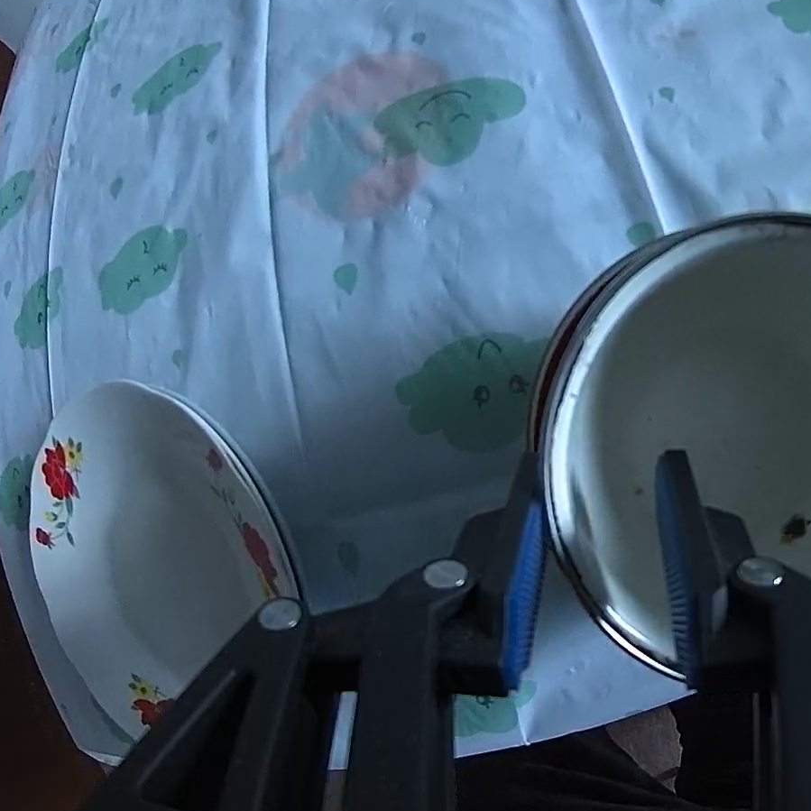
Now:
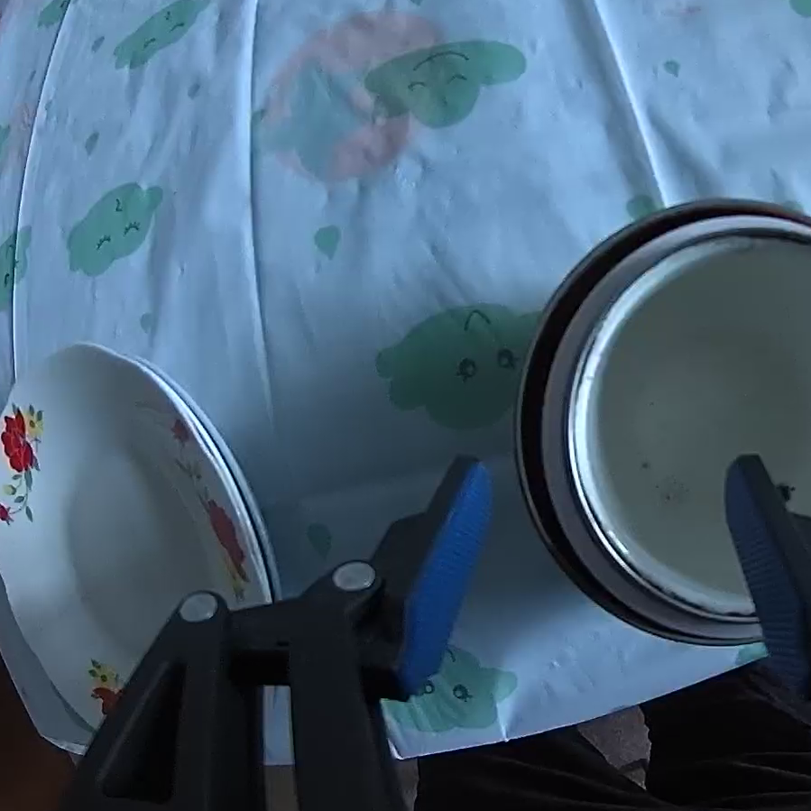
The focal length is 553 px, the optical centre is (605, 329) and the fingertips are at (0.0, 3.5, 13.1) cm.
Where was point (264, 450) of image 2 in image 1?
[294, 476]
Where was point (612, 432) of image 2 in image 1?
[607, 451]
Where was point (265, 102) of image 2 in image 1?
[281, 146]
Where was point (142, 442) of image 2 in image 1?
[179, 471]
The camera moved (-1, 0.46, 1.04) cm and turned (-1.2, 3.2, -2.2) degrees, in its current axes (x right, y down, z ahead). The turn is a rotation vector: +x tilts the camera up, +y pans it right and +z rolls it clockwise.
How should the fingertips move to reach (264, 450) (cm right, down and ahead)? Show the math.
Match in image 1: (294, 476)
Lens distortion: too large to triangulate
Estimated depth ~ 18.2 cm
Right of the camera ~ -13.3 cm
Down from the camera ~ 4.7 cm
From the fingertips = (right, down, depth) - fingertips = (-13.3, 4.7, 18.2) - (0.0, 3.5, 13.1) = (-13.3, 1.2, 5.1) cm
Would closing now pinch that exact spot? no
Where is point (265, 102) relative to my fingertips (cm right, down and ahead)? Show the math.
Match in image 1: (281, 146)
Lens distortion: too large to triangulate
Estimated depth ~ 20.1 cm
Right of the camera ~ -15.4 cm
Down from the camera ~ -10.3 cm
From the fingertips = (right, down, depth) - fingertips = (-15.4, -10.3, 20.1) - (0.0, 3.5, 13.1) = (-15.4, -13.8, 7.0) cm
Would closing now pinch that exact spot? no
